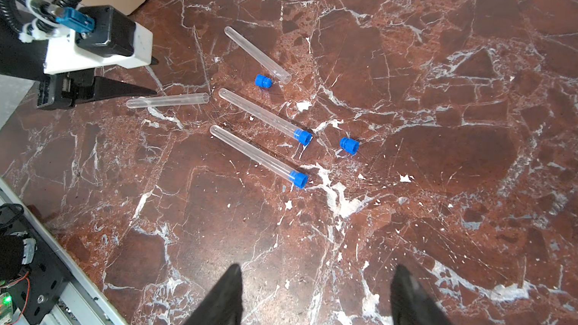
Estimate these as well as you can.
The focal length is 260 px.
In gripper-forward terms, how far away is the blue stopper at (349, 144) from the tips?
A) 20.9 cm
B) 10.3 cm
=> A)
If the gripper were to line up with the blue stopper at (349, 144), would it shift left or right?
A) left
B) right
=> B)
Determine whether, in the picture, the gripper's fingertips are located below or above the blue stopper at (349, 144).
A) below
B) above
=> A)
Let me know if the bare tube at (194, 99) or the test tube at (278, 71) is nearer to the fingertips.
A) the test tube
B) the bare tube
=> A)
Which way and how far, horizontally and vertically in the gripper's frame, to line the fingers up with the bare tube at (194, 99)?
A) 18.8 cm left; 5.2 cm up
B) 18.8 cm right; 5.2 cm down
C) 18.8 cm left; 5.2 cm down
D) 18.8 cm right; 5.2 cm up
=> C)
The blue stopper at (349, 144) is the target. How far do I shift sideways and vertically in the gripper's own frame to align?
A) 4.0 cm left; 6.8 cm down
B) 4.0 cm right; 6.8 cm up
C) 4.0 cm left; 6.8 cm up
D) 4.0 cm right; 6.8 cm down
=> D)
